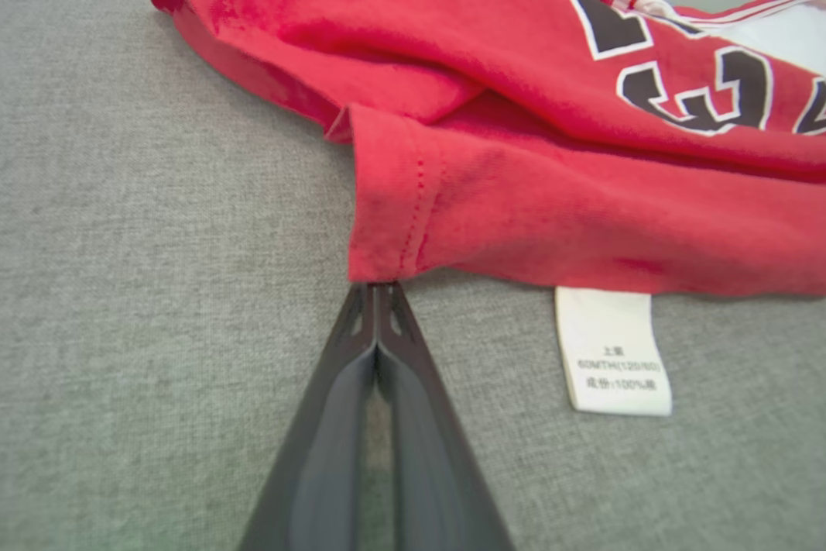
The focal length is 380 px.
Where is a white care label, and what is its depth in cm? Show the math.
Location: (614, 366)
Edge pixels: (602, 291), (623, 414)
Size in pixels = sqrt((623 - 602)**2 + (414 - 291)**2) = 125 px
Actual size ~ 3.2 cm
Distance from the camera = focal length * actual size / size in pixels = 380 * 3.2 / 125 = 9.7 cm
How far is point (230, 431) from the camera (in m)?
0.08
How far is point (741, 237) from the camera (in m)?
0.10
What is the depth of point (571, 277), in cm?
10.2
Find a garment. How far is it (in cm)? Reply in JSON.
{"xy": [600, 152], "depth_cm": 12.8}
